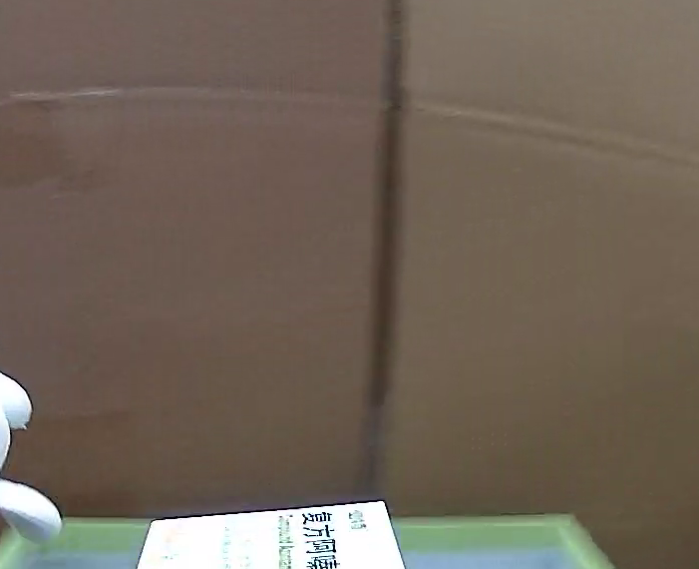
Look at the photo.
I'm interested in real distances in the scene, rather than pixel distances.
distance from pixel x=138, y=418 to pixel x=698, y=129?
About 0.370 meters.

Which is more close to camera, pixel x=698, y=129 or pixel x=138, y=418?
Pixel x=138, y=418.

How far from pixel x=308, y=308 is pixel x=254, y=186?
About 0.068 meters.

Straight-line distance, pixel x=221, y=448 to pixel x=367, y=191?
About 0.153 meters.

From the camera, how far is pixel x=254, y=186?
About 0.371 meters.

From the camera, how far is pixel x=367, y=191?
About 0.384 meters.

What is the distance between the camera and pixel x=221, y=448?
About 0.376 meters.

What's the range from the camera to pixel x=308, y=308?
About 0.382 meters.

